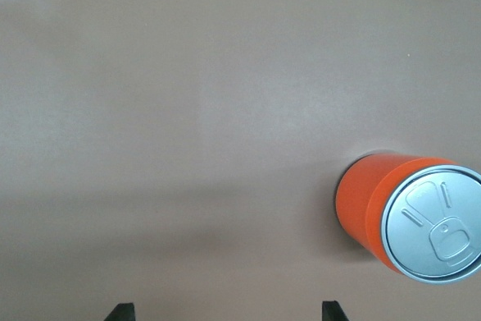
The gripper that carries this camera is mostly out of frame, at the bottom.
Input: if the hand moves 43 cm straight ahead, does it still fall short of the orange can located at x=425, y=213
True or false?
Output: False.
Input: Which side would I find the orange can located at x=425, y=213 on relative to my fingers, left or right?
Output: Right.
